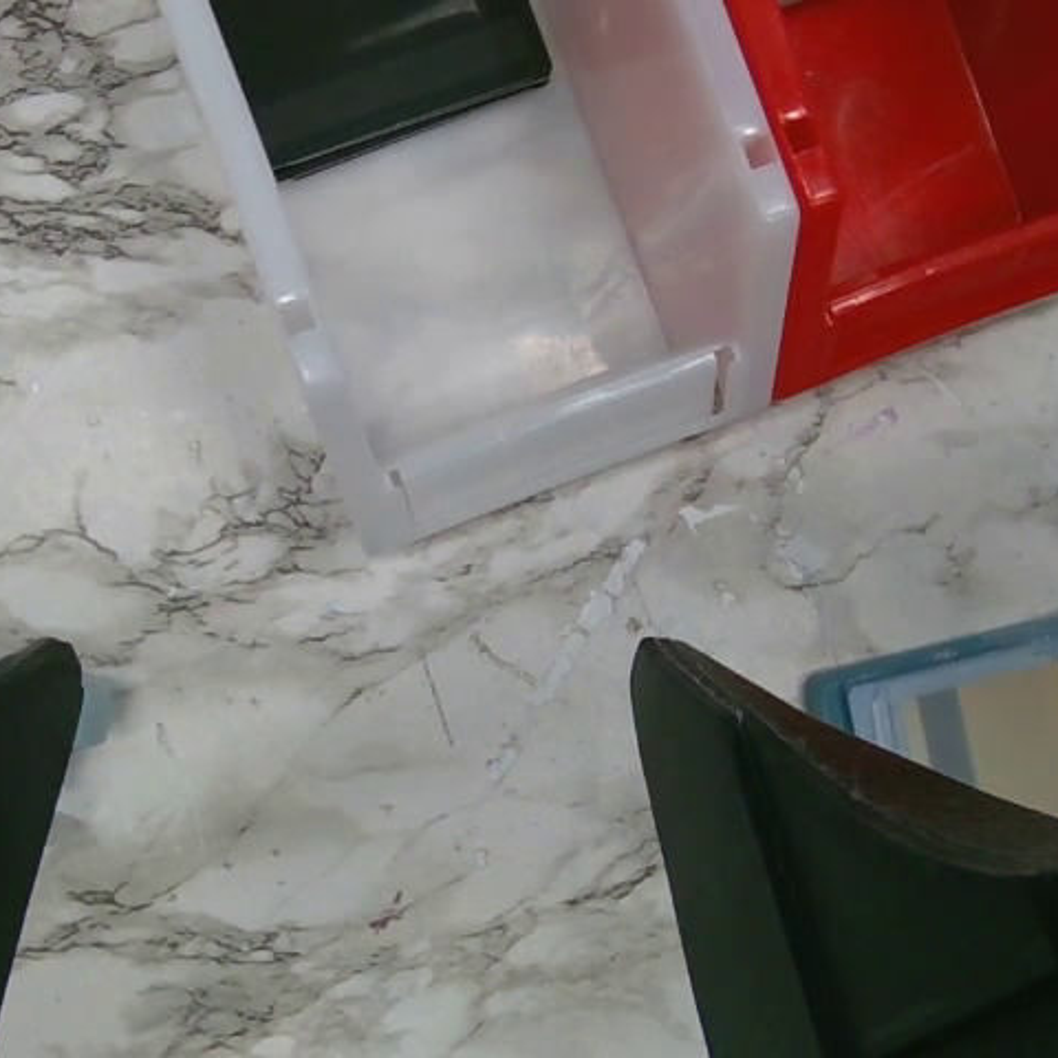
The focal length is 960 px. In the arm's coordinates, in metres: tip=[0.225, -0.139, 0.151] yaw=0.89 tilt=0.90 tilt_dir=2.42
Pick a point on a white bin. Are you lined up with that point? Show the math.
White bin: at (530, 265)
Going straight down, the gripper lands at: (355, 617)
Gap right in the picture ≈ 0.052 m
Gap up in the picture ≈ 0.107 m
Picture right, in the arm's axes = (cos(yaw), sin(yaw)) = (cos(0.89), sin(0.89)) = (0.629, 0.777)
Picture up, in the arm's axes = (-sin(yaw), cos(yaw)) = (-0.777, 0.629)
Move = gap right × picture right + gap up × picture up = 0.052 × (0.629, 0.777) + 0.107 × (-0.777, 0.629) = (-0.050, 0.108) m
New position = tip + move = (0.225, -0.139) + (-0.050, 0.108) = (0.175, -0.031) m
Length of the move = √((-0.050)² + 0.108²) = 0.119 m
Lined up (within 0.02 m)? 0.119 ≥ 0.02, so no
